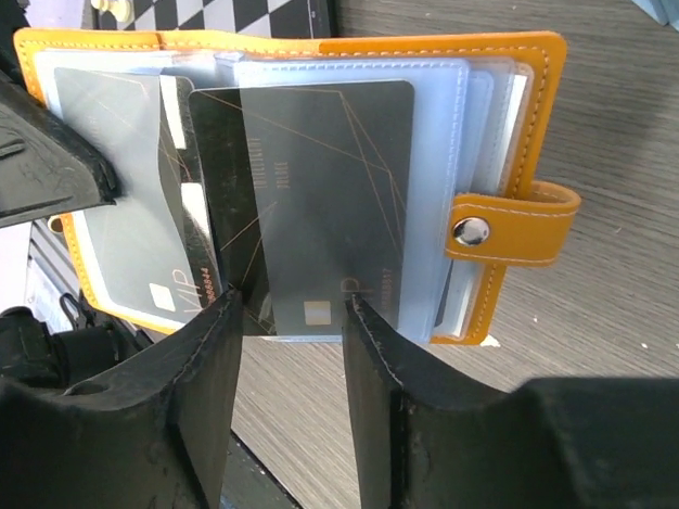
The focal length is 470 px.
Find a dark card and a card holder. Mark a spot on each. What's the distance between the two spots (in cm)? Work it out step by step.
Dark card: pixel (305, 145), depth ≈ 12.0 cm
Card holder: pixel (512, 205), depth ≈ 11.6 cm
Offset in the image plane ≈ 5.4 cm
Depth offset = 12.0 − 11.6 = 0.4 cm
Straight-line distance = √(offset in the image plane² + depth offset²) = √(5.4² + 0.4²) = 5.4 cm
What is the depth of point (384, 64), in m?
0.107
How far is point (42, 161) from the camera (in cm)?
14.8
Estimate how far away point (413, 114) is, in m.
0.112
